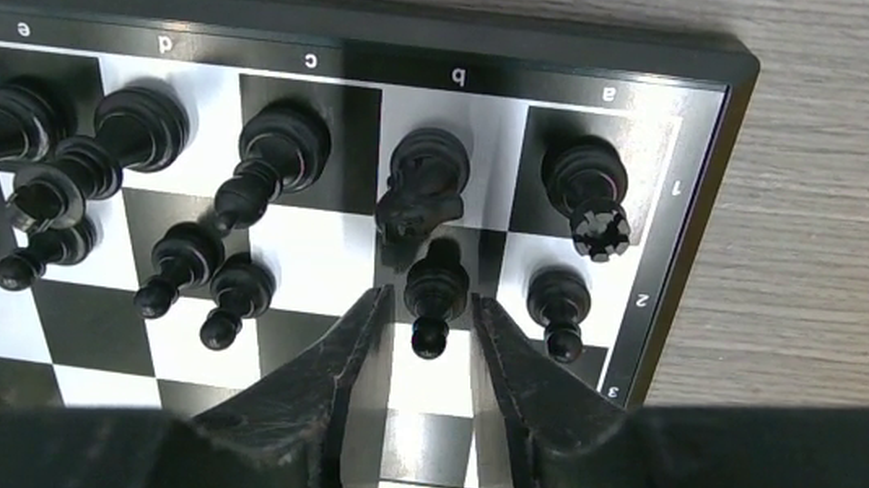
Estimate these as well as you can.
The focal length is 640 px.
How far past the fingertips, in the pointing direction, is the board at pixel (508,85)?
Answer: 2.8 centimetres
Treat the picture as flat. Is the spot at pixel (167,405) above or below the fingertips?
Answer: below
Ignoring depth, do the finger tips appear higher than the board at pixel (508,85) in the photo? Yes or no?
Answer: no
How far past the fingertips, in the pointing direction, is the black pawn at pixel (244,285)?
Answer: 0.9 centimetres
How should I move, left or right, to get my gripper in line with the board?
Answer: right
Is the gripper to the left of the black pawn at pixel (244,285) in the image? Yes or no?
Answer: no
